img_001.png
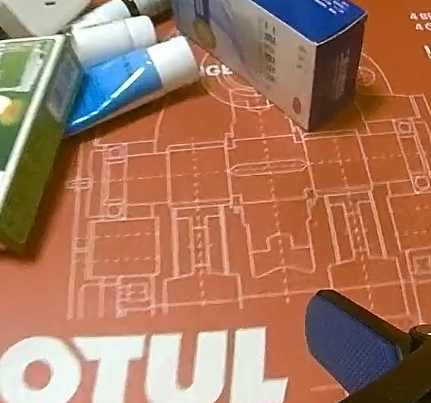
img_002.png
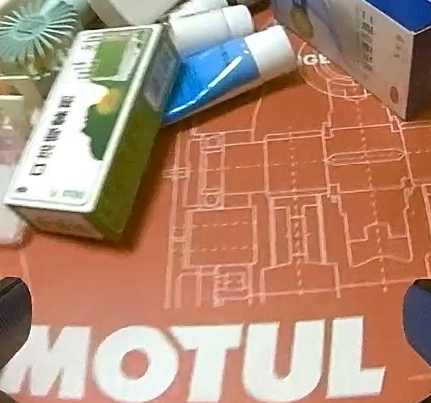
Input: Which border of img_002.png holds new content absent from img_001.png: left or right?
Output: Left.
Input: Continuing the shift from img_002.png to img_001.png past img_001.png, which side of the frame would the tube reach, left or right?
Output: Left.
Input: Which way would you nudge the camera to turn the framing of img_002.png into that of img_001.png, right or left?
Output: Right.
